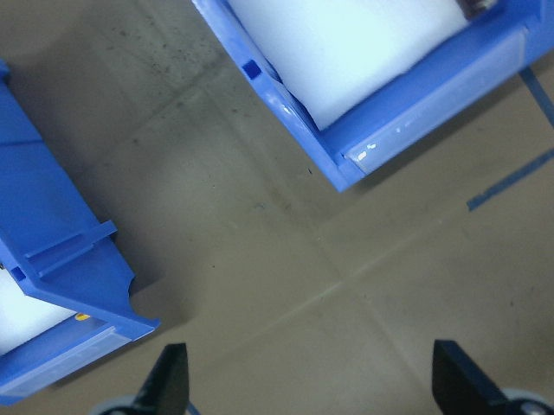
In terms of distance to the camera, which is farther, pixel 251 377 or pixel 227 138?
pixel 251 377

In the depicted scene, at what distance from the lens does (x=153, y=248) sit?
42.4 centimetres

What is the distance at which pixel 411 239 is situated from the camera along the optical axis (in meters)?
0.39

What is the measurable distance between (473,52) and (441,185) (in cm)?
13.1

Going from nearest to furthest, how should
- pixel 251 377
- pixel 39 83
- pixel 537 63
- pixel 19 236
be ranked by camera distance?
pixel 19 236, pixel 537 63, pixel 39 83, pixel 251 377

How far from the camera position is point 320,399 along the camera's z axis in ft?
1.45

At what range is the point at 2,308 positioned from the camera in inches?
17.57

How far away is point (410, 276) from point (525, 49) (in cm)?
22.1

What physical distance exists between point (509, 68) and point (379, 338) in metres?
0.28

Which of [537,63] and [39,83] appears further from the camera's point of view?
[39,83]

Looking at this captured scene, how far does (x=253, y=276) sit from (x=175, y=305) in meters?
0.09

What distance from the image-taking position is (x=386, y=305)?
16.16 inches

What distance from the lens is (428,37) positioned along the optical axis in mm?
335

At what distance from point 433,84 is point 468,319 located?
0.24 metres

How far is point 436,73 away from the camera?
0.993 feet

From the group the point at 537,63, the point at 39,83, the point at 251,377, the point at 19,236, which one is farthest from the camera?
the point at 251,377

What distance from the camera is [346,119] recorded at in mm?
350

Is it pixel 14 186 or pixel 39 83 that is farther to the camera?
pixel 39 83

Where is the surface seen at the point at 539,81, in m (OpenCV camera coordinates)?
(0.229, -0.111, 0.351)

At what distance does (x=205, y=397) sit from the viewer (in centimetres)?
45.6

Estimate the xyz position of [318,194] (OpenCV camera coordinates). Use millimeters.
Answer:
(37, -12, 394)

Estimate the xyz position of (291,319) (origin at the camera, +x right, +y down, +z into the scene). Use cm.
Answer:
(1.1, 12.0, 42.5)

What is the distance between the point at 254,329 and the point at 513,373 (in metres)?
0.27
